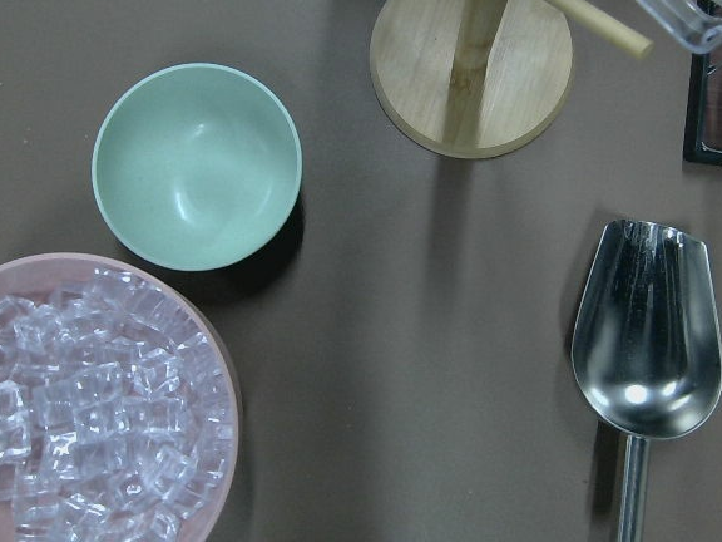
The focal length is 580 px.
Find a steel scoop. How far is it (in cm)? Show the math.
Location: (647, 340)
Endpoints: (580, 386), (721, 368)
Size in the image = sqrt((721 - 580)^2 + (386 - 368)^2) = 142 px
Actual size ≈ 9.2 cm
Distance from the camera = focal length * actual size / size in the image = 580 * 9.2 / 142 = 37.6 cm
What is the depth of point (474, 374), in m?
0.41
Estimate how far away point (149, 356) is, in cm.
35.6
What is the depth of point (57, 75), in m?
0.44
